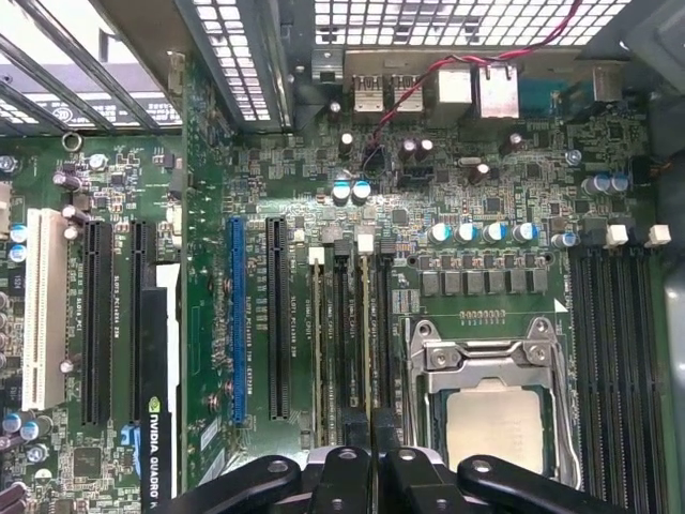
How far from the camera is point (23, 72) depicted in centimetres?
14.7

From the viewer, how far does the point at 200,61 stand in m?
0.139

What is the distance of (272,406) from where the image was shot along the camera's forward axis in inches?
7.45

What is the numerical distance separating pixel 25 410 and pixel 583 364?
25.4 cm

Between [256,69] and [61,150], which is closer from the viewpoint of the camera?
[256,69]

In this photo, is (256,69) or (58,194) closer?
(256,69)

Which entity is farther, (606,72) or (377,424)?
(606,72)

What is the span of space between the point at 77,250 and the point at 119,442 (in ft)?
0.295

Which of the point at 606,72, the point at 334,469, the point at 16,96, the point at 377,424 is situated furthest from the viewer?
the point at 606,72

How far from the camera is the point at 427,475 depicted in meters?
0.102

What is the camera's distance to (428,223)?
202 millimetres

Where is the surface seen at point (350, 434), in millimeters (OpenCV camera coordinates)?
(3, 58, 143)

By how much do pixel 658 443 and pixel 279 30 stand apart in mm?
241

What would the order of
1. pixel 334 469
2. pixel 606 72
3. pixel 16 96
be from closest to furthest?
pixel 334 469
pixel 16 96
pixel 606 72

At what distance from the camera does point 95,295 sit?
19.0 centimetres

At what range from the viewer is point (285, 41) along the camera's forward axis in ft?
0.526

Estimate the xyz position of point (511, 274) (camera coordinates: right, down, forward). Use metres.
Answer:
(0.079, 0.005, 0.196)

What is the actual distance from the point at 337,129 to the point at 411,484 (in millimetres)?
158

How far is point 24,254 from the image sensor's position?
0.186 m

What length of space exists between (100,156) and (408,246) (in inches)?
5.92

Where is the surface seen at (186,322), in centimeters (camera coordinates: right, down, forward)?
(-4.6, 1.8, 12.6)

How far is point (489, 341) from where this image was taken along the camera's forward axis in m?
0.198

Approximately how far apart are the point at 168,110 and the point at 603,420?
245 mm
